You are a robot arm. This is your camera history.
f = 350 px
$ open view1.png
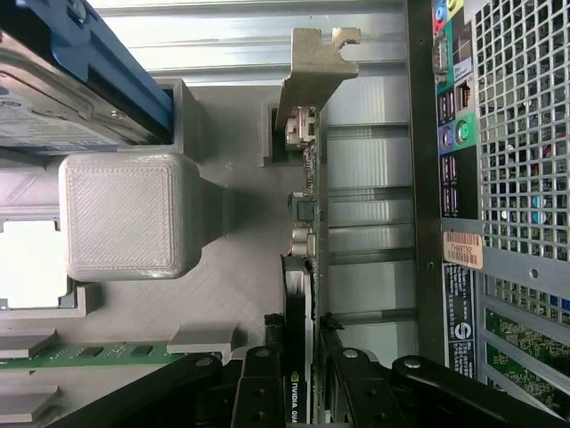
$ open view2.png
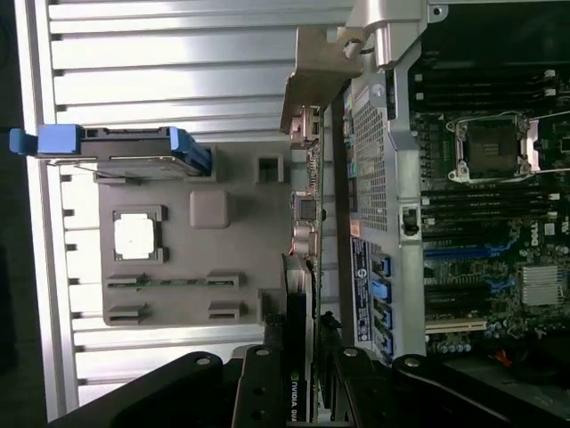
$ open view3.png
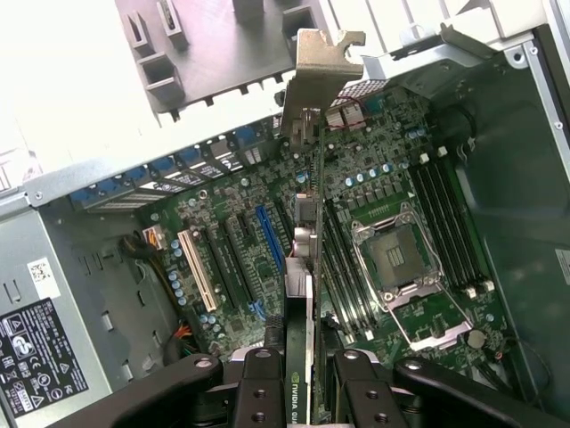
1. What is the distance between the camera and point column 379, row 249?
about 37.0 centimeters
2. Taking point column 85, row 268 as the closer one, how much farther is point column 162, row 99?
about 12.0 centimeters
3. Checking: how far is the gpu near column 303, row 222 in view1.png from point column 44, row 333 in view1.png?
about 18.0 centimeters
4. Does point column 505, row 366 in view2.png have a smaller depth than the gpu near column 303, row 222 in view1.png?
no
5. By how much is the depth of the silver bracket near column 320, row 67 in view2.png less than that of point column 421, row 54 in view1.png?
9.3 centimeters
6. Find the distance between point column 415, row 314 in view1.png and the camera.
about 22.8 centimeters
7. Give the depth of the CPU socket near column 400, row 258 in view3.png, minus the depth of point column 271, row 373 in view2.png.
27.6 centimeters
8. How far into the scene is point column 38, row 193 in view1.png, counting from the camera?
about 21.0 centimeters
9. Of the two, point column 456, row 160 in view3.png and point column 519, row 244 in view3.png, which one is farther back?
point column 456, row 160 in view3.png
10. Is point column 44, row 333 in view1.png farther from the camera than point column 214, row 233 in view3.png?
no
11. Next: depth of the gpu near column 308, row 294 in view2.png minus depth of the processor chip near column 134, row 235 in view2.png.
about -24.7 centimeters
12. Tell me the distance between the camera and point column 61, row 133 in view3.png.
about 38.0 centimeters
